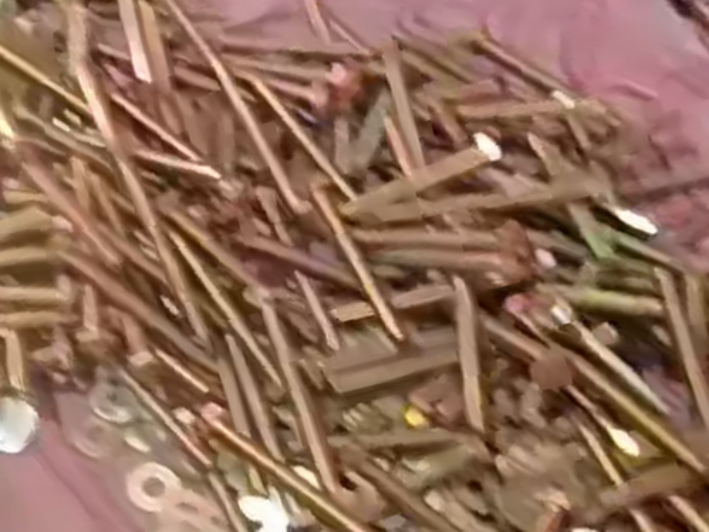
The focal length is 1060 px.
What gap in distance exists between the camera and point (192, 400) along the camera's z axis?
1.687 feet

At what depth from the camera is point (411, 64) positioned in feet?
2.038

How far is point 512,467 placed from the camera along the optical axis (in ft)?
1.771

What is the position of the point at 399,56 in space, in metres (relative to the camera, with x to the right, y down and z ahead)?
(0.020, -0.115, 0.621)

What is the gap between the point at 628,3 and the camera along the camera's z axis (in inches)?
28.23

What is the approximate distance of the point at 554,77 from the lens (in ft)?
2.269

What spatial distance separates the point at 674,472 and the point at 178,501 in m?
0.214

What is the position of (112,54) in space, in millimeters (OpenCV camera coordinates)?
(-140, -124, 610)

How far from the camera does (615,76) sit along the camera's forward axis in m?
0.697

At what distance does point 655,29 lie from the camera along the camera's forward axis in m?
0.713

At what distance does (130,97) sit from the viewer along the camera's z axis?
60.0 centimetres

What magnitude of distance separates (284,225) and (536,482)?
0.590 ft

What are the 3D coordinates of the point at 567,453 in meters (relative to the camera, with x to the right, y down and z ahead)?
(0.092, 0.088, 0.539)

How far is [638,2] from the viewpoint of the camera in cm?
71.9
